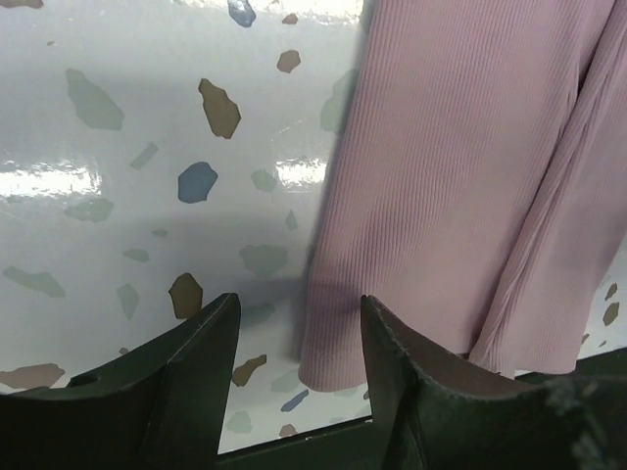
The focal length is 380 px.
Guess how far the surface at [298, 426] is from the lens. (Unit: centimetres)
Roughly 20 centimetres from the viewpoint.
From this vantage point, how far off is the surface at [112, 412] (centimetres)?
About 6 centimetres from the camera.
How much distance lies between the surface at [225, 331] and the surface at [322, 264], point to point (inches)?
approx 2 inches
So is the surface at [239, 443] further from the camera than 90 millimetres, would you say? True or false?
true
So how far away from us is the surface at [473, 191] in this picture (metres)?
0.18 metres.
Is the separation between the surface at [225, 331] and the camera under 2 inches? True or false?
false
